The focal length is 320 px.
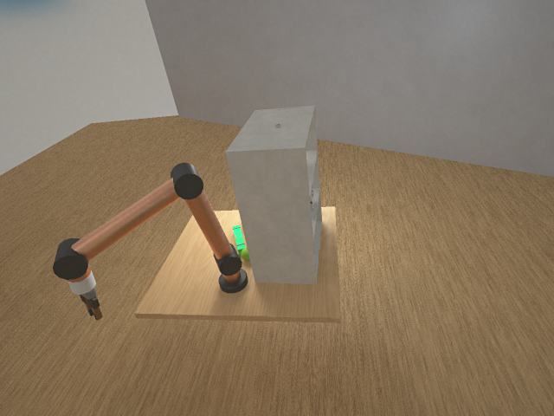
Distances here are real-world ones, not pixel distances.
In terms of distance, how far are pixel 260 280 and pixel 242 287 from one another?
0.252 ft

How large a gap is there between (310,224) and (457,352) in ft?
3.835

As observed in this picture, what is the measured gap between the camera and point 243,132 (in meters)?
1.179

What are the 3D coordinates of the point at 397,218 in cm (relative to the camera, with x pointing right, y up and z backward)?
(98.2, -8.8, -264.2)

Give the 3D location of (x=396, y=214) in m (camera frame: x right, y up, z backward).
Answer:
(0.993, -0.054, -2.692)

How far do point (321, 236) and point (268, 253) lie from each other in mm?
394

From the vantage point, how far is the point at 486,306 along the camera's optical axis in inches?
73.32

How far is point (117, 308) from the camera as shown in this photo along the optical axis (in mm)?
2211

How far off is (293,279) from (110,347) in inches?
53.44

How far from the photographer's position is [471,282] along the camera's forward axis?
2.019 metres

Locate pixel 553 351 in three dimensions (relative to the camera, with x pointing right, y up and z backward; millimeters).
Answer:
(1365, -707, -1603)

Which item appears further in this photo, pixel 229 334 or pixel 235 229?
pixel 229 334

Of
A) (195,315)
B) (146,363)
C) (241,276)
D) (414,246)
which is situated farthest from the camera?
(414,246)

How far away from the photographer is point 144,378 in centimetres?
175.8

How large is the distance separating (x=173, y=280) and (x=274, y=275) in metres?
0.466

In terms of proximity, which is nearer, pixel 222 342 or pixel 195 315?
pixel 195 315

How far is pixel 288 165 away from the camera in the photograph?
103.4cm

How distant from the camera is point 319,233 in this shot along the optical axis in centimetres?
155.9

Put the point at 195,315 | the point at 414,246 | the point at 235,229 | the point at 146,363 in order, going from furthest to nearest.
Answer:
the point at 414,246
the point at 146,363
the point at 235,229
the point at 195,315

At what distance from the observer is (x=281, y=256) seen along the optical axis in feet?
4.127

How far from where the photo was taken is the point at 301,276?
130.0 centimetres

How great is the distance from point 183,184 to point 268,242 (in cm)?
39.0
